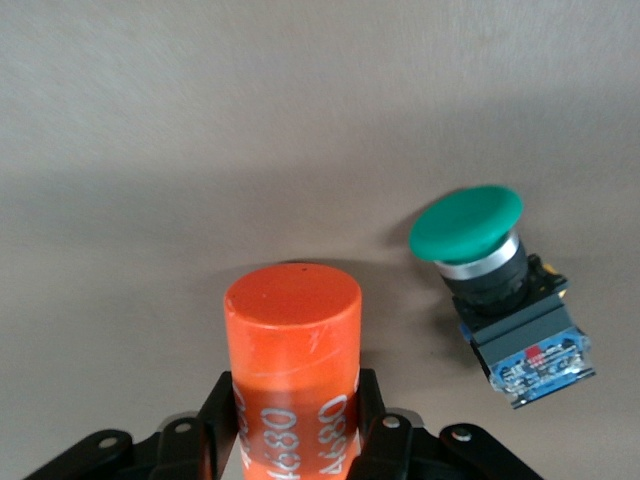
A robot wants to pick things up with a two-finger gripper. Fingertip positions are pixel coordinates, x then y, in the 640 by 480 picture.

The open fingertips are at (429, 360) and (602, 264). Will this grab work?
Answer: Yes

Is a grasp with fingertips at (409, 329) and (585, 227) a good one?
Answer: Yes

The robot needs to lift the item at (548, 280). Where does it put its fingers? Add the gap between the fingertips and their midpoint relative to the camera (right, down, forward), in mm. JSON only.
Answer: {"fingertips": [[425, 324], [576, 248]], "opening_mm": 63, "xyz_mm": [68, 17, 150]}

